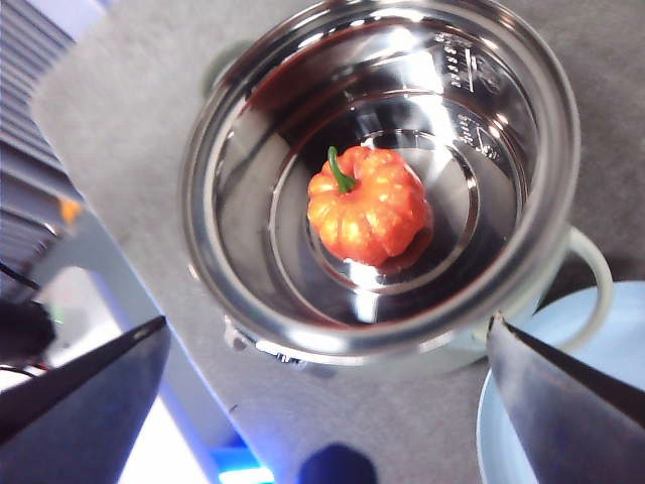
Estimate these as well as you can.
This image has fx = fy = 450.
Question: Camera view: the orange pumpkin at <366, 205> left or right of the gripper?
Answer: right

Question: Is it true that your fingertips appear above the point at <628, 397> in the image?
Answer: yes

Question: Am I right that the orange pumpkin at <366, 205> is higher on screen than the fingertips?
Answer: yes

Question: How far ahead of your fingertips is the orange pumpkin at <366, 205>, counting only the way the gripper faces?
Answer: 0.155 meters

